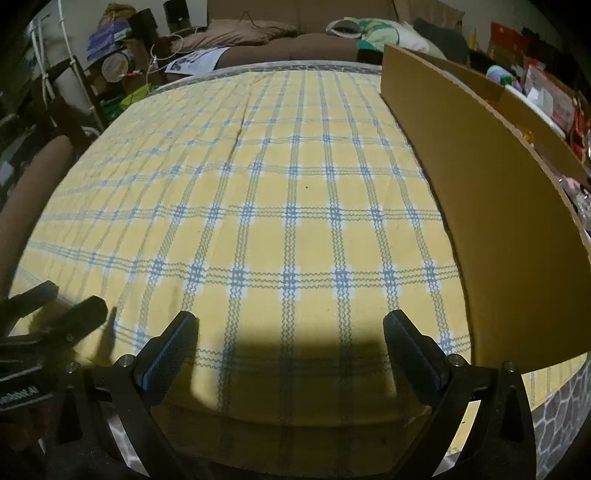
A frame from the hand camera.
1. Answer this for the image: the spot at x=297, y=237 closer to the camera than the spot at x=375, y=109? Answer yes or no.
yes
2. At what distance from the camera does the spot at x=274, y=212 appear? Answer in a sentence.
The spot at x=274, y=212 sits 14.8 centimeters from the camera.
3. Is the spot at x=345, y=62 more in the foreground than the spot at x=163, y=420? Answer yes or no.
no
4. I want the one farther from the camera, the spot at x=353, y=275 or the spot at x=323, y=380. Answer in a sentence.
Between the spot at x=323, y=380 and the spot at x=353, y=275, the one that lies farther from the camera is the spot at x=353, y=275.
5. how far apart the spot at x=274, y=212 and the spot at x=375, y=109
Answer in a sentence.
A straight line from the spot at x=274, y=212 to the spot at x=375, y=109 would be 21.0 centimeters long.
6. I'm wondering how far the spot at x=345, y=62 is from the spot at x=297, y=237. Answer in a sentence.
The spot at x=345, y=62 lies at a distance from the spot at x=297, y=237 of about 51.2 centimeters.
